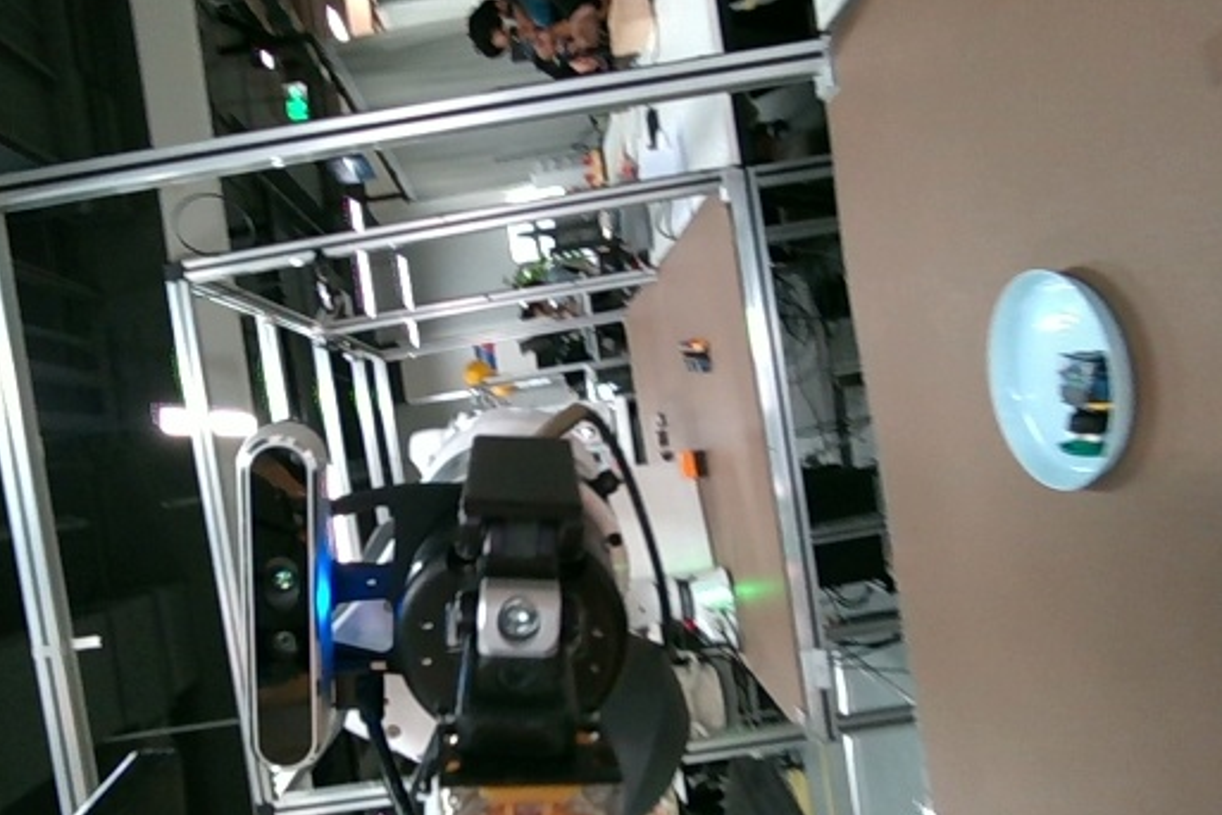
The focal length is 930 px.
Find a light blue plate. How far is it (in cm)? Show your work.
Pixel: (1058, 361)
Endpoints: (1061, 275), (1061, 489)
Apparent size = 489 - 275 = 214 px
Actual size ~ 18.0 cm
Depth = focal length * actual size / apparent size = 930 * 18.0 / 214 = 78.2 cm
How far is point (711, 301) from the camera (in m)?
2.320
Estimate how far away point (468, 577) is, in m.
0.282
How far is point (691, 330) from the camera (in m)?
2.656
